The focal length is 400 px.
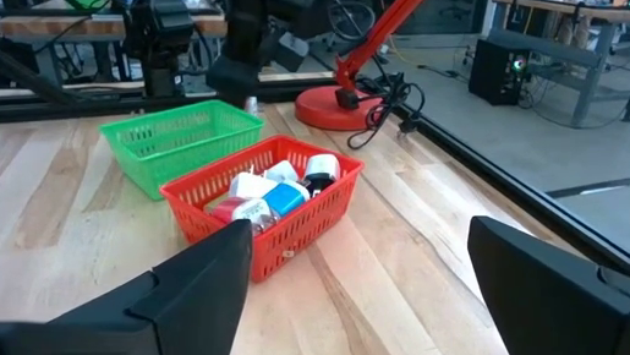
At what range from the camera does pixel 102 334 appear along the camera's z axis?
49 mm

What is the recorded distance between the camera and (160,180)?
1.331ft

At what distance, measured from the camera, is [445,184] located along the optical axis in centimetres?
47.1

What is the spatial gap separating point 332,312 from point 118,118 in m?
0.487

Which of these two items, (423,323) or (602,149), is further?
(602,149)

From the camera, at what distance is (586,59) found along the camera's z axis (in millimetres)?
2858

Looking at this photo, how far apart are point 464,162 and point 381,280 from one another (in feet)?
0.846

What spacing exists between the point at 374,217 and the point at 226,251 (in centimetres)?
33.5

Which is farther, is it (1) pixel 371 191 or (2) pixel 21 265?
(1) pixel 371 191

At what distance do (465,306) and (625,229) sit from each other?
1988 millimetres

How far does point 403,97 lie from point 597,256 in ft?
1.022

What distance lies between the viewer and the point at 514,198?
1.425 feet

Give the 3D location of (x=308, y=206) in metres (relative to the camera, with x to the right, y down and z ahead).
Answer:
(-0.005, 0.023, 0.323)

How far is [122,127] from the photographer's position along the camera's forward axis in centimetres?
46.1

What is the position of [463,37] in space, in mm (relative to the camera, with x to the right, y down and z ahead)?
(1880, -1777, 4943)

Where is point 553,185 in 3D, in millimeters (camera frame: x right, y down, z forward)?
(1321, 44, 2132)

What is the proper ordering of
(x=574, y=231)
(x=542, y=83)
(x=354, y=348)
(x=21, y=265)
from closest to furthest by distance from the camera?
(x=354, y=348)
(x=21, y=265)
(x=574, y=231)
(x=542, y=83)

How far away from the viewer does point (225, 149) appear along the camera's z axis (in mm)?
442

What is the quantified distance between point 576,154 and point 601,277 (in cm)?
290.5

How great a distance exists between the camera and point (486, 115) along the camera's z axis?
3.058 meters

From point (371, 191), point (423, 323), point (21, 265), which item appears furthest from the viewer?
point (371, 191)

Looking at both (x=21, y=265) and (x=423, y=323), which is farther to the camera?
(x=21, y=265)

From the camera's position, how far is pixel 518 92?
321.2cm
